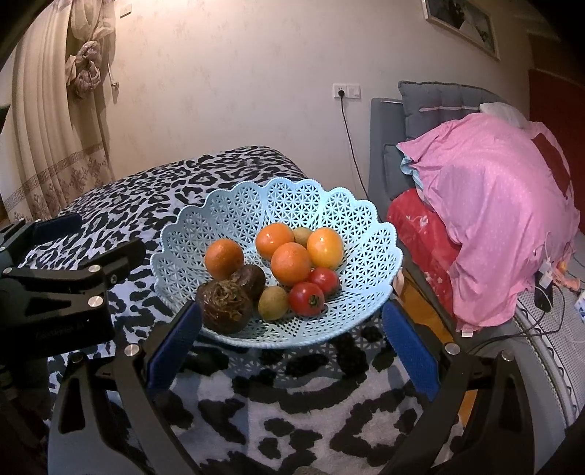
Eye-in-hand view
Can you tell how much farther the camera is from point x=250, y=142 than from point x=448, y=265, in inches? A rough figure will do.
17 inches
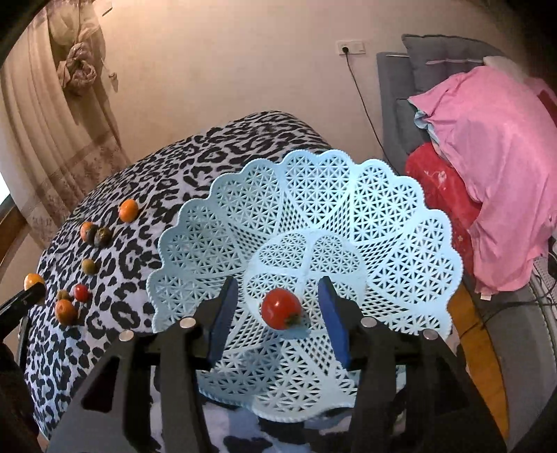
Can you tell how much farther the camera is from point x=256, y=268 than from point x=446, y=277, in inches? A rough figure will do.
3 inches
